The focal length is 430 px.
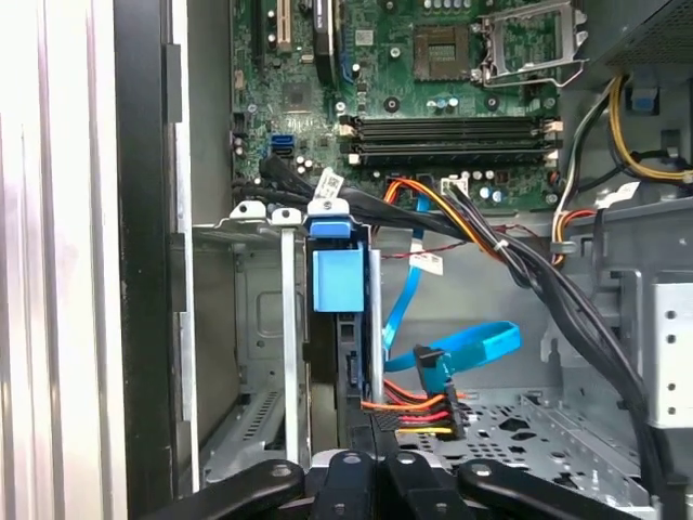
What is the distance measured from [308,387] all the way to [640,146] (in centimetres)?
31.8

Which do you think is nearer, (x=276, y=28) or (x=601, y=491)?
(x=601, y=491)

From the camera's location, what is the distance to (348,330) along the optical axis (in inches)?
7.45

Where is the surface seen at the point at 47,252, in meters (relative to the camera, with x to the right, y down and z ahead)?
(-0.241, -0.010, 0.346)

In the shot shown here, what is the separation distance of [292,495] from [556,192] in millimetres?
295

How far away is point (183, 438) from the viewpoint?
0.570 ft

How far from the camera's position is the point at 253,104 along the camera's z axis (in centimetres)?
32.0

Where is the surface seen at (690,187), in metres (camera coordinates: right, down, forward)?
(0.240, -0.053, 0.294)

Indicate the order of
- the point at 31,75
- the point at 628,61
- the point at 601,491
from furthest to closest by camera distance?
the point at 31,75 > the point at 628,61 > the point at 601,491

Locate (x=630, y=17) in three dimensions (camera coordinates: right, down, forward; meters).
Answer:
(0.168, -0.144, 0.248)

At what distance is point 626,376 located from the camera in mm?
210

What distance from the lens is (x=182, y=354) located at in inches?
6.83

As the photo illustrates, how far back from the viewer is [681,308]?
0.18m

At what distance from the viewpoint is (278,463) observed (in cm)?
11.1

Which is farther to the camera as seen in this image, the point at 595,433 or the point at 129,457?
the point at 595,433

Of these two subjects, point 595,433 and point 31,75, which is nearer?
point 595,433

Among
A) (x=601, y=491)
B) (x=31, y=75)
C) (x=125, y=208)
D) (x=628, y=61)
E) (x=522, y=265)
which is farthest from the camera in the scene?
(x=31, y=75)

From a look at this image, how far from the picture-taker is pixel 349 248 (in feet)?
0.61

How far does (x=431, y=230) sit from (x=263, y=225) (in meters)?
0.12

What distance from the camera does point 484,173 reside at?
317 mm

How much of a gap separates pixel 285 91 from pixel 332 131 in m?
0.05

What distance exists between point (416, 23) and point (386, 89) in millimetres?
55

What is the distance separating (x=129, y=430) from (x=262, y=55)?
0.27m
